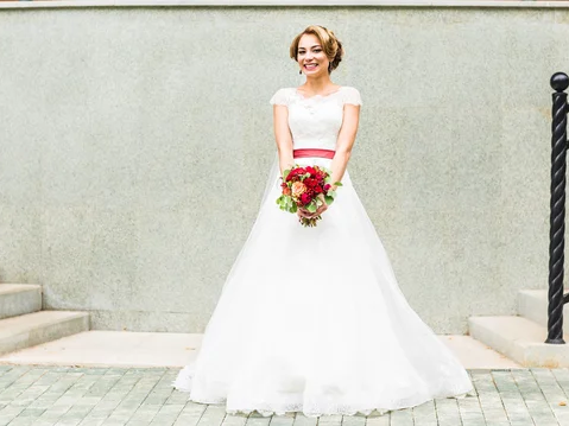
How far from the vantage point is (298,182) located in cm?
623

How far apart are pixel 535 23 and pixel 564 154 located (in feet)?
6.45

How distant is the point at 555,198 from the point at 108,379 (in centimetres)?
341

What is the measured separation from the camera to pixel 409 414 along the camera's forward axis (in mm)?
5946

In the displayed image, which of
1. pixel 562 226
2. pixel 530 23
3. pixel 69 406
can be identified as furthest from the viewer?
pixel 530 23

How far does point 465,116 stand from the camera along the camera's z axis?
8.96 m

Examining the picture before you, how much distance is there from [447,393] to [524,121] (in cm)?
339

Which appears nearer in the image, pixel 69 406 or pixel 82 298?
pixel 69 406

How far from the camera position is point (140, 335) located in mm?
9014

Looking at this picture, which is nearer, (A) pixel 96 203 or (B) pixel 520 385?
(B) pixel 520 385

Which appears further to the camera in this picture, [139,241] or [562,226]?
[139,241]

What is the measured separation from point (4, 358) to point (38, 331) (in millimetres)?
736

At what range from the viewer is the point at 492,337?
27.0 feet

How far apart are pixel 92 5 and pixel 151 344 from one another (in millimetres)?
3079

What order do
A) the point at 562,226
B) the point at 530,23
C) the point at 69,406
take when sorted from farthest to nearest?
the point at 530,23 > the point at 562,226 > the point at 69,406

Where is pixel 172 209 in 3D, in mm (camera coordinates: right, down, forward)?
(-992, -32, 9169)

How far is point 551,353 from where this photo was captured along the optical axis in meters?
7.26

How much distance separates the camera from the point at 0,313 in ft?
28.2

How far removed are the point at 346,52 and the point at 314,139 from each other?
2.53 metres

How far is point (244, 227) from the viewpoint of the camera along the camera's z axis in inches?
360

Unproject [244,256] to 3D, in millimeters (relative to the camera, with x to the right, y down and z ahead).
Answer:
(-265, 288, 6759)

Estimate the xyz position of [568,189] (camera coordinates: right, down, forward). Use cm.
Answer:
(248, -21, 900)

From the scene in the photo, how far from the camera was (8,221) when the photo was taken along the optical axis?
368 inches
